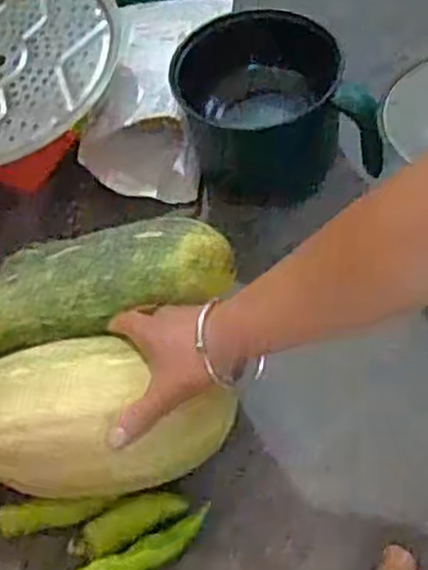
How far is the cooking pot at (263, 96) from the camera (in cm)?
80.7
